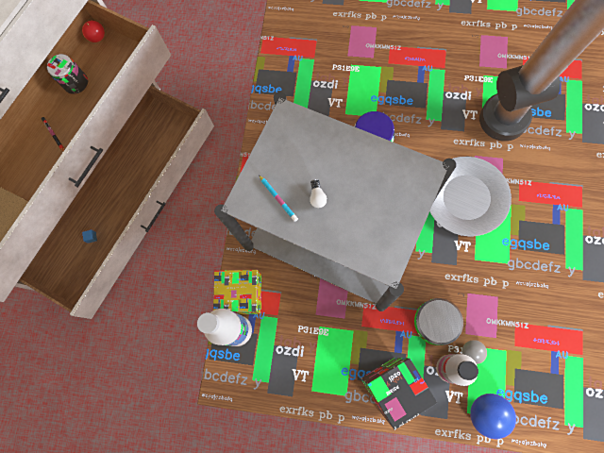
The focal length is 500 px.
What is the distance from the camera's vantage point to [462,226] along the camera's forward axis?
984 mm

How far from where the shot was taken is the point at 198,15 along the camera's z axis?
2136mm

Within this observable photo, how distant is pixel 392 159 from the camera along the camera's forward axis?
770mm

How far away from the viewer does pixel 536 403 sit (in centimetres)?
90.7

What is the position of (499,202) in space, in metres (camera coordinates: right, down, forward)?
(0.390, -0.048, 0.992)

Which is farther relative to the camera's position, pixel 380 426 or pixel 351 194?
pixel 380 426

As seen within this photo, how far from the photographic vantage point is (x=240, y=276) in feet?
3.101

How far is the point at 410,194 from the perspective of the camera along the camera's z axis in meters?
0.754

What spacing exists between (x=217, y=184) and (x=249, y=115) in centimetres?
88.2

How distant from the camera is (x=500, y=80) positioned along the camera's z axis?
0.920 metres

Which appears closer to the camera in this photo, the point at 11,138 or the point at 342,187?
the point at 342,187

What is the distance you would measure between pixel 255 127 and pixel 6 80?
0.722 metres

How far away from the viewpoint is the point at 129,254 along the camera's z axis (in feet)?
6.082

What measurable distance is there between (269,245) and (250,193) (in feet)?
0.825

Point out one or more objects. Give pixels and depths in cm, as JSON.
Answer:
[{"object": "can", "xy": [439, 322], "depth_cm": 91.9}, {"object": "plate", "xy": [473, 198], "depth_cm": 100.4}, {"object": "bottle", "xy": [225, 327], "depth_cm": 80.1}, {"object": "box", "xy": [398, 391], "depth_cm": 72.9}]

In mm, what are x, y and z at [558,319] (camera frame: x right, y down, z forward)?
(479, 174, 940)

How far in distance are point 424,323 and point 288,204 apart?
0.359 meters

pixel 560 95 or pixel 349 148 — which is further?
pixel 560 95
